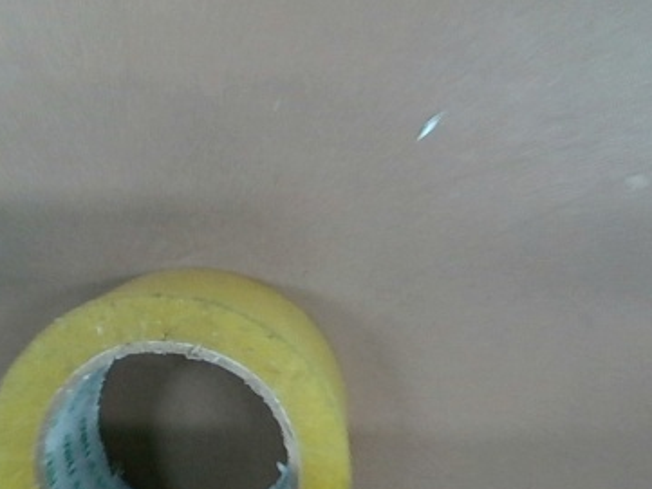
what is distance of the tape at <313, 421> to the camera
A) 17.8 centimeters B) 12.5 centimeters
A
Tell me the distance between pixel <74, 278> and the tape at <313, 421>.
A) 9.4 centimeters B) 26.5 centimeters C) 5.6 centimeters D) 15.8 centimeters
A
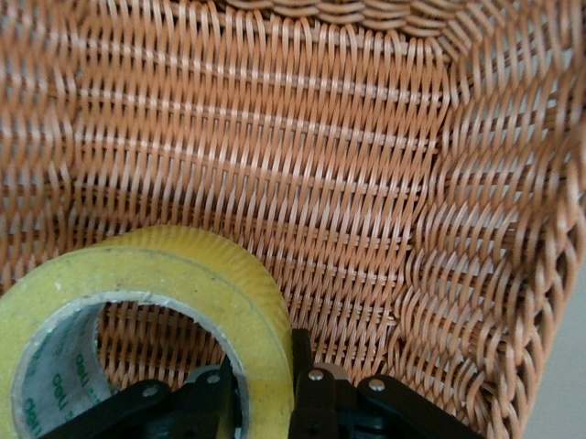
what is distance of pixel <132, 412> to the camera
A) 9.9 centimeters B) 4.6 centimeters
A
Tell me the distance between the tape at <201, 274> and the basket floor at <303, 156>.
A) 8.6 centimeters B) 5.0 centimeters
A
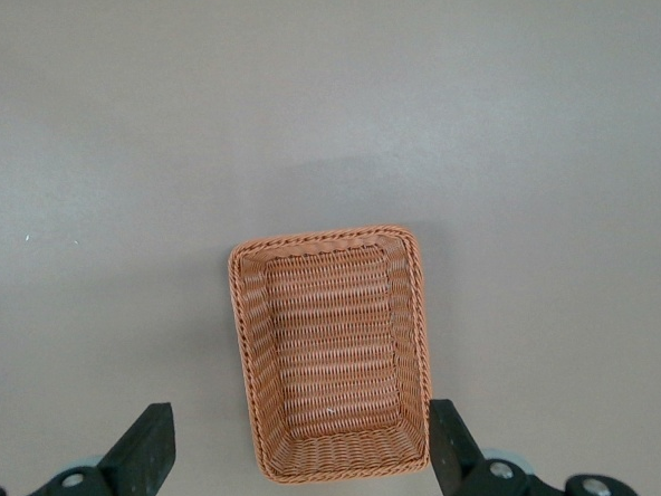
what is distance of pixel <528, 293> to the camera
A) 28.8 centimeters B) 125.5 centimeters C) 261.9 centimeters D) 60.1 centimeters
D
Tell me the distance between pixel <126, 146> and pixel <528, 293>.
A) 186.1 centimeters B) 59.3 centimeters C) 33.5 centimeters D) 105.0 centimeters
B
